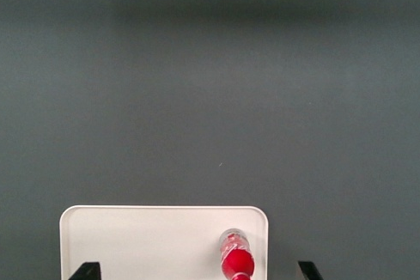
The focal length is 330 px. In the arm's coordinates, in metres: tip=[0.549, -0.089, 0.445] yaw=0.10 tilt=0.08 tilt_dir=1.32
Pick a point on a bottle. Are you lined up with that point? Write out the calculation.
Bottle: at (236, 264)
Where the gripper would land: (205, 170)
Offset right in the image ≈ 0.044 m
Offset up in the image ≈ -0.117 m
Image right, in the arm's axes = (cos(yaw), sin(yaw)) = (cos(0.10), sin(0.10)) = (0.995, 0.100)
Image up, in the arm's axes = (-sin(yaw), cos(yaw)) = (-0.100, 0.995)
Move = offset right × image right + offset up × image up = 0.044 × (0.995, 0.100) + (-0.117) × (-0.100, 0.995) = (0.055, -0.112) m
Target = tip + move = (0.549, -0.089) + (0.055, -0.112) = (0.604, -0.201) m
Distance to move = √(0.055² + (-0.112)²) = 0.125 m
Lined up (within 0.02 m)? 0.125 ≥ 0.02, so no
